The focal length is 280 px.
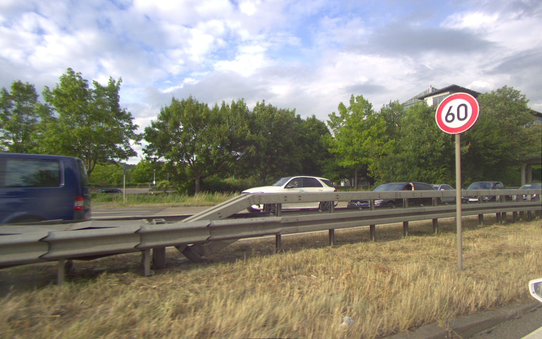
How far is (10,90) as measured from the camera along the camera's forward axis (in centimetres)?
3038

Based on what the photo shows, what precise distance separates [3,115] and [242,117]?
86.4 feet

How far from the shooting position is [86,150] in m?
23.8

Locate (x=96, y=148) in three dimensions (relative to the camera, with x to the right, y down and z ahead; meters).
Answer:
(-14.61, -1.84, 22.98)

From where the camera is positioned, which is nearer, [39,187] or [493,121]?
[39,187]

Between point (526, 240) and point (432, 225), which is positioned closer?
point (526, 240)

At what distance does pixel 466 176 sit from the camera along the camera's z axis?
126 feet

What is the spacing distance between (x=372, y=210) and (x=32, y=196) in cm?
695

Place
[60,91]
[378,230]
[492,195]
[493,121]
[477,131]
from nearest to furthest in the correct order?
[378,230] < [492,195] < [60,91] < [477,131] < [493,121]

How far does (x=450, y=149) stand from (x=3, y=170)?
38575mm

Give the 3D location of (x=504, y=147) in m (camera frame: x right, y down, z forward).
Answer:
(31.14, -3.16, 37.43)

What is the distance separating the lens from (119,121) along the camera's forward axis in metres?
27.0

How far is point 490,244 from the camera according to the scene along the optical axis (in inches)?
221

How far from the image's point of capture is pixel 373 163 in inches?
1353

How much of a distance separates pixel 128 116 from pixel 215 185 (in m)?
12.3

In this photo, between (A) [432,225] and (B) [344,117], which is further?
(B) [344,117]

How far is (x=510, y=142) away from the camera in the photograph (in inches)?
1539

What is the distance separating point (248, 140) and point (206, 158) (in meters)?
4.34

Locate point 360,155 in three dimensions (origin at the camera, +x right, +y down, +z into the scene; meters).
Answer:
(11.42, -2.03, 36.21)

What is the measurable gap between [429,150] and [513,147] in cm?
1579

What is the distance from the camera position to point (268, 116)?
33.3 m

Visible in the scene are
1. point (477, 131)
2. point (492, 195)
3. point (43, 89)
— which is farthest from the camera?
point (477, 131)

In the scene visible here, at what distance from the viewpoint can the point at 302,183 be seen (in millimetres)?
13276
